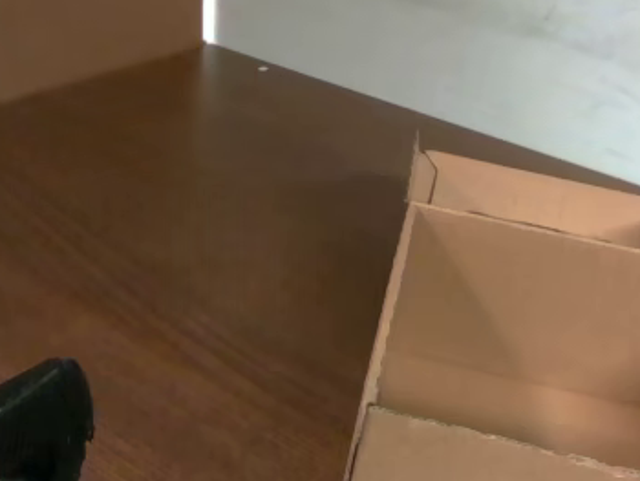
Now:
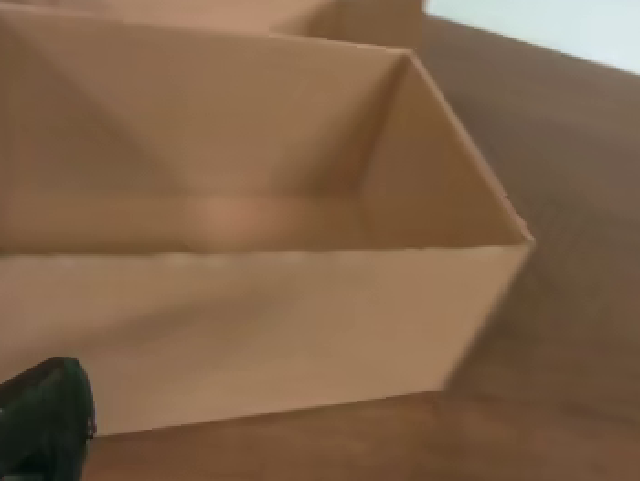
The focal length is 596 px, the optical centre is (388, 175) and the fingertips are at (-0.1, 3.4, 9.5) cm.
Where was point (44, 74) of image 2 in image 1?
[442, 260]
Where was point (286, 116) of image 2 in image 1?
[639, 325]
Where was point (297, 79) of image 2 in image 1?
out of view
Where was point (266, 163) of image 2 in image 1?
[605, 366]
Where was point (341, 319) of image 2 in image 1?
out of view
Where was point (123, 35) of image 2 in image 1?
[513, 239]
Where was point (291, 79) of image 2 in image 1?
out of view
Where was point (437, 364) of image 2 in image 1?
out of view
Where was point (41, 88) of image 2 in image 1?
[436, 272]
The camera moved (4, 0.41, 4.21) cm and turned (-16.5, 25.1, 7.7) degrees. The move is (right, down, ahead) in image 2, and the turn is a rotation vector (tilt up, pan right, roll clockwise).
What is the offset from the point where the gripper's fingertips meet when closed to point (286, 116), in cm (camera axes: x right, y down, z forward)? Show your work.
Same point in image 1: (639, 325)
Lens distortion: small
With the camera's turn undone = (639, 325) rotated by (16.5, -25.1, -7.7) degrees = (366, 129)
Disparity in x = 366 - 286 = 80 px
Pixels from centre = 366 - 388 = -22 px
Depth = (focal length · move right - pixels from centre · move ahead) / disparity = (596 · 4 - (-22) · 4.21) / 80 = (2384 - (-92.62)) / 80 = 2476.62 / 80 = 31.0 cm
Right of the camera = (x - centre x) · depth / focal length = (286 - 388) · 31.0 / 596 = -5.3 cm
Down from the camera = (y - centre y) · depth / focal length = (116 - 175) · 31.0 / 596 = -3.1 cm
From the fingertips = (right, down, depth) - fingertips = (-5.3, -3.1, 31.0) - (-0.1, 3.4, 9.5) = (-5.2, -6.5, 21.5) cm
Would closing now pinch that exact spot? no
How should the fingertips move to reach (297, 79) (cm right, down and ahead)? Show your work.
Same point in image 1: out of view, so can't triangulate
Depth ≈ 28.8 cm
Right of the camera = (x - centre x) · depth / focal length = (297 - 388) · 28.8 / 596 = -4.4 cm
Down from the camera = (y - centre y) · depth / focal length = (79 - 175) · 28.8 / 596 = -4.6 cm
From the fingertips = (right, down, depth) - fingertips = (-4.4, -4.6, 28.8) - (-0.1, 3.4, 9.5) = (-4.3, -8.0, 19.3) cm
Would closing now pinch that exact spot? no
